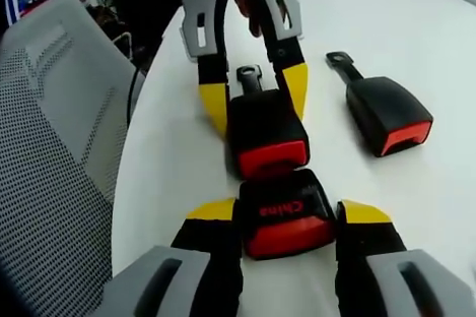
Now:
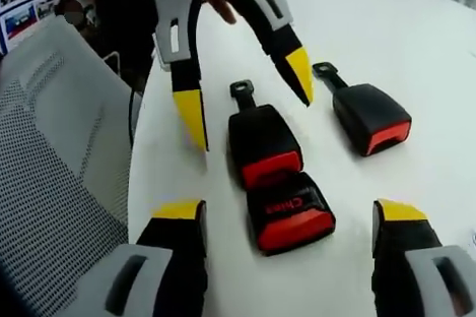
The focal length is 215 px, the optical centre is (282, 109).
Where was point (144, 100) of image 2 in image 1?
[147, 80]
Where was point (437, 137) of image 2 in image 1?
[455, 142]
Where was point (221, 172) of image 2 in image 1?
[219, 158]
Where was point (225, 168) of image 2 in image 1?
[223, 154]
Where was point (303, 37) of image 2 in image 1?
[320, 26]
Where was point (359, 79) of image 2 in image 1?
[375, 72]
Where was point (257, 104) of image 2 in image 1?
[263, 88]
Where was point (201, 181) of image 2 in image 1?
[196, 169]
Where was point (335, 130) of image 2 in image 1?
[347, 125]
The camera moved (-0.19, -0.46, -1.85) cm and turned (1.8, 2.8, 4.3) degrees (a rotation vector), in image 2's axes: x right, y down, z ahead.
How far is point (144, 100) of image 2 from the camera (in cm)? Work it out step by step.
Match in image 1: (147, 80)
Lens distortion: too large to triangulate
Depth ≈ 30.6 cm
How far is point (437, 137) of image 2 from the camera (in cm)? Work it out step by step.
Match in image 1: (455, 142)
Lens distortion: too large to triangulate
Depth ≈ 17.9 cm
